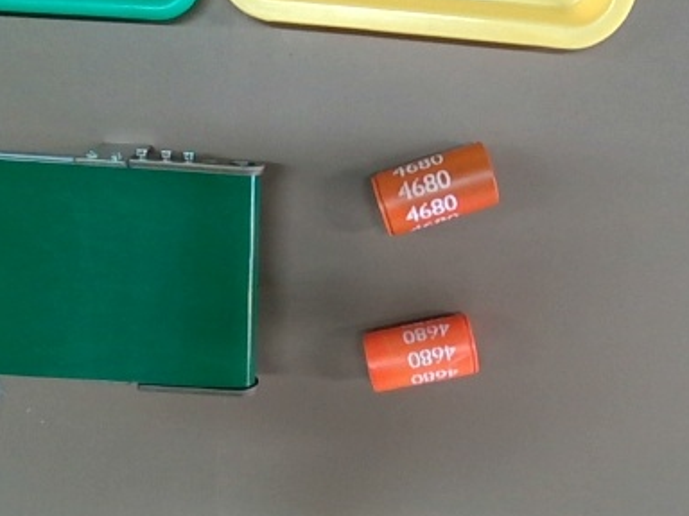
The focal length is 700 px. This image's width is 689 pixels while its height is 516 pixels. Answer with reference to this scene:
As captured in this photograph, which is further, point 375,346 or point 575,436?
point 575,436

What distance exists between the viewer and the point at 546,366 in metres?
0.55

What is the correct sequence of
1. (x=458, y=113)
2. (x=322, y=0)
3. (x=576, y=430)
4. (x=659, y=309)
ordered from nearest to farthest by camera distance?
(x=322, y=0)
(x=458, y=113)
(x=659, y=309)
(x=576, y=430)

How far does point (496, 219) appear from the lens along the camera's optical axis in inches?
20.27

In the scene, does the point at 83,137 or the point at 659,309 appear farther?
the point at 659,309

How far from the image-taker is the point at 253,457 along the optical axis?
1.897ft

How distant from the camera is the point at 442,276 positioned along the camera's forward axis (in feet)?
1.74

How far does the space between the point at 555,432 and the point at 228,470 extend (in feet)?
0.91

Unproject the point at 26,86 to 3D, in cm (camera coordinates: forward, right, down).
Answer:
(48.5, -21.7, -11.6)

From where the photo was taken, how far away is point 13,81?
0.48m

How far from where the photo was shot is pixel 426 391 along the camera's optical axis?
559mm

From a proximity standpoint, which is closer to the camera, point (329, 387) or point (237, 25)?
point (237, 25)

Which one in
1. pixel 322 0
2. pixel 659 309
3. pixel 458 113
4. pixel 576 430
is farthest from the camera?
pixel 576 430

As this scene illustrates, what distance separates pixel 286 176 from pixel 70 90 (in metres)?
0.16

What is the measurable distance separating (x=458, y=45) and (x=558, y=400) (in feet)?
0.96

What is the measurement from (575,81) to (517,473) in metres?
0.32

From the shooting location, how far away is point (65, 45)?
476mm

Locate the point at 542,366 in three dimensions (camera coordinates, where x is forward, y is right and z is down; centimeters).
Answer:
(55.2, 16.0, 8.8)

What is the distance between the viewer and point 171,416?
0.56 metres

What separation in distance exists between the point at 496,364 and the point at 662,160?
7.76 inches

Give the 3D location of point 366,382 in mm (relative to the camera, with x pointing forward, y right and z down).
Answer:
(557, 18, 101)

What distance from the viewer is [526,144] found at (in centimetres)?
49.7

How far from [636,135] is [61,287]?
0.41m
